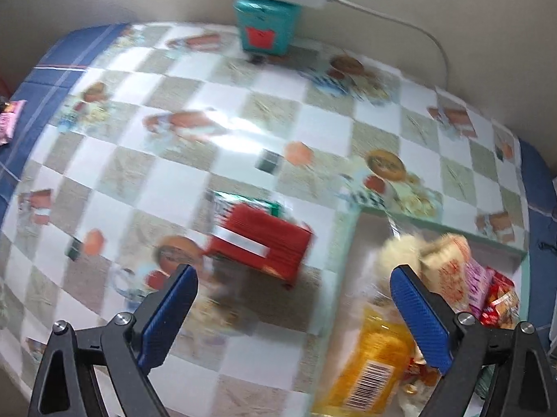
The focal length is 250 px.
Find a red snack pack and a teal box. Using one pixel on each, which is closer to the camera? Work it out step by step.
Red snack pack: pixel (251, 237), depth: about 17.5 cm
Teal box: pixel (267, 22), depth: about 26.5 cm
Compare the depths: 17.5 < 26.5
Closer: red snack pack
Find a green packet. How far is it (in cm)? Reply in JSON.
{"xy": [224, 202], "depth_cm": 20.9}
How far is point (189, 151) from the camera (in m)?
0.250
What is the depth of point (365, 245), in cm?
23.3
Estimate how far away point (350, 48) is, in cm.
34.5
